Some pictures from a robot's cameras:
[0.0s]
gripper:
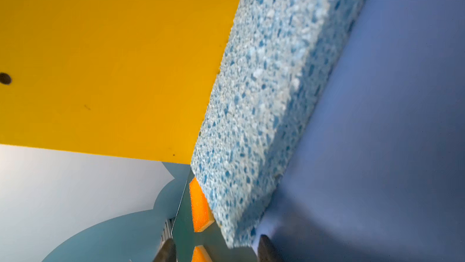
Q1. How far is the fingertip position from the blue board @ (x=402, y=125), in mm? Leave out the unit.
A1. 86

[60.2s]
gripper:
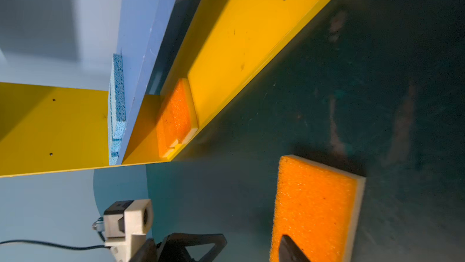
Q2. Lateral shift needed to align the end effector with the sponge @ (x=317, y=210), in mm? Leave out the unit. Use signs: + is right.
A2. 94

